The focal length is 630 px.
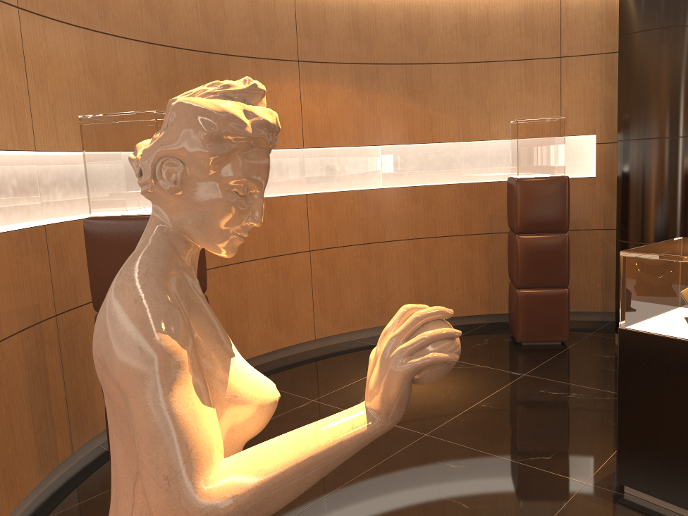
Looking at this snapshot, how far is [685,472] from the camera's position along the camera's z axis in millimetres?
2831

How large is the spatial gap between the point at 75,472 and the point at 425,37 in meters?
4.65

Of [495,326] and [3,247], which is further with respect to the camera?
[495,326]

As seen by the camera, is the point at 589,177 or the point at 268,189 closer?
the point at 268,189

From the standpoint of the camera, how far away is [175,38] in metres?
4.56

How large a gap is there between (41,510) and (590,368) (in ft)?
12.9

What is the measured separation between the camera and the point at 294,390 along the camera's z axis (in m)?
4.79

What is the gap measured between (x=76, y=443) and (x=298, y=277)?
7.96ft

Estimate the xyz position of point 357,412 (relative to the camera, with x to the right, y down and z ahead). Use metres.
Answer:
(0.02, 0.21, 0.85)

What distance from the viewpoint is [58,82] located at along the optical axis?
3609mm

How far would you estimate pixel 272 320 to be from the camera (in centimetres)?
547

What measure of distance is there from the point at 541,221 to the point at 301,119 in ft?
7.45

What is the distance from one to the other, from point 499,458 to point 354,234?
9.29ft

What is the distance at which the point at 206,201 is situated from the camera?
0.93m

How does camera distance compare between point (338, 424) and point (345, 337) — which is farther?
point (345, 337)

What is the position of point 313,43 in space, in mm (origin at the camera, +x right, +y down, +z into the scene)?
(-269, -1885, 5488)

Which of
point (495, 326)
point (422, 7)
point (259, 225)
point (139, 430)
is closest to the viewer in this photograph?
point (139, 430)

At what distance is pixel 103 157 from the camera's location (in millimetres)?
3093

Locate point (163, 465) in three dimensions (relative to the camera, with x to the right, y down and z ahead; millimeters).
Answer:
(-218, 250, 755)

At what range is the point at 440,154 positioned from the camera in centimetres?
609

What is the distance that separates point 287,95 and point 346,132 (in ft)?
2.21

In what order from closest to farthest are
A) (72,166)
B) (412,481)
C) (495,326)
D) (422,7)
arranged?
(412,481) < (72,166) < (422,7) < (495,326)

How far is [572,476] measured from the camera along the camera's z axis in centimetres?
331
